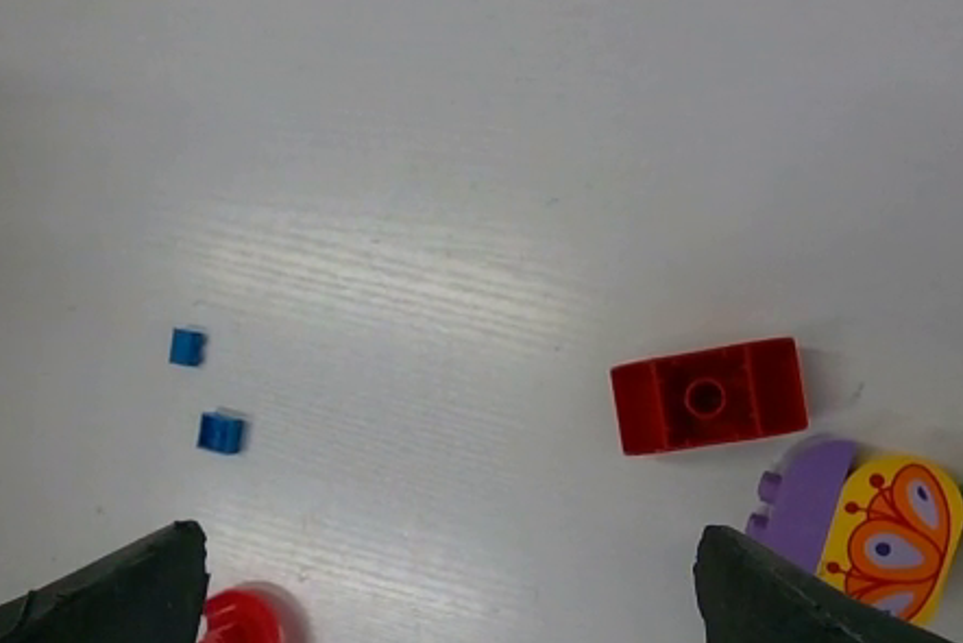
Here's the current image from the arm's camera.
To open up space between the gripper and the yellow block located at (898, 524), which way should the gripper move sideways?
left
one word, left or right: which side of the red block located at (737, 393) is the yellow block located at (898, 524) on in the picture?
right
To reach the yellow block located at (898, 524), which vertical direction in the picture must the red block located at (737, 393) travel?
down
